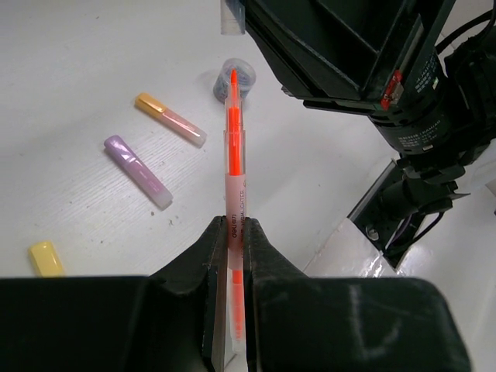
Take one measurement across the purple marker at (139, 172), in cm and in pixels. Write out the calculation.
Actual span ≈ 12.1 cm
Opposite edges: (108, 138), (168, 205)
Span in the image = √((168 - 108)² + (205 - 138)²) = 90 px
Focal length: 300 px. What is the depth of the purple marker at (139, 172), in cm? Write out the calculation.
Depth = focal length × actual span / span in the image = 300 × 12.1 / 90 = 40.3 cm
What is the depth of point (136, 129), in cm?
44.2
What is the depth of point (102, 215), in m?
0.381
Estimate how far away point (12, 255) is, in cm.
33.0
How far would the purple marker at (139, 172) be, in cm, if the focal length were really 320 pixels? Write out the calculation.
Depth = focal length × actual span / span in the image = 320 × 12.1 / 90 = 43.0 cm
